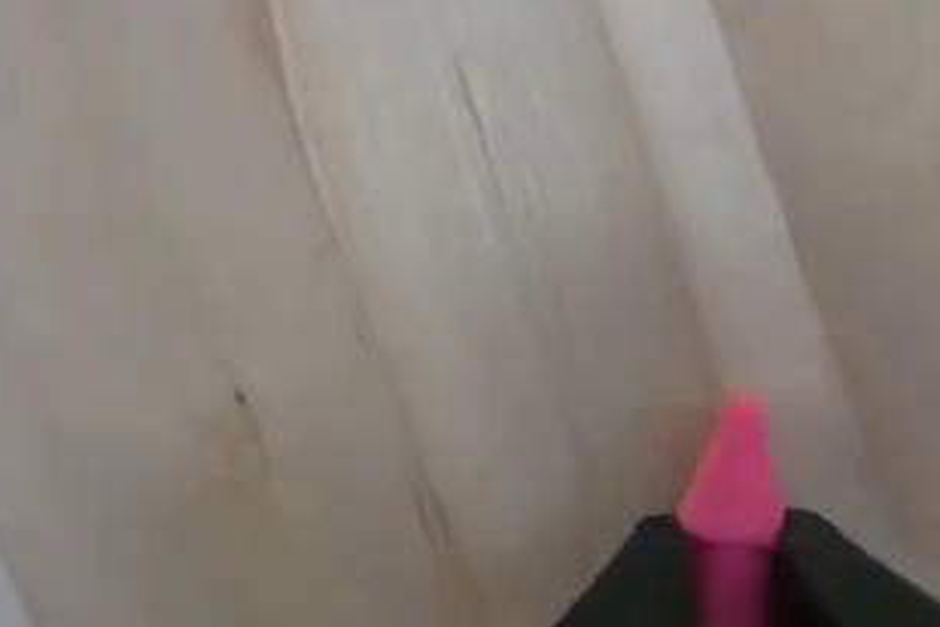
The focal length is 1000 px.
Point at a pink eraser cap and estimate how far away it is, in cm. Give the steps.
Pixel: (734, 506)
Edge pixels: (679, 518), (783, 518)
Apparent size = 783 - 679 = 104 px
True size ≈ 1.1 cm
Depth = focal length · true size / apparent size = 1000 · 1.1 / 104 = 10.6 cm
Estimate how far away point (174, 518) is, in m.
0.108
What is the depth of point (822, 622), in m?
0.084
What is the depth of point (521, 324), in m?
0.108
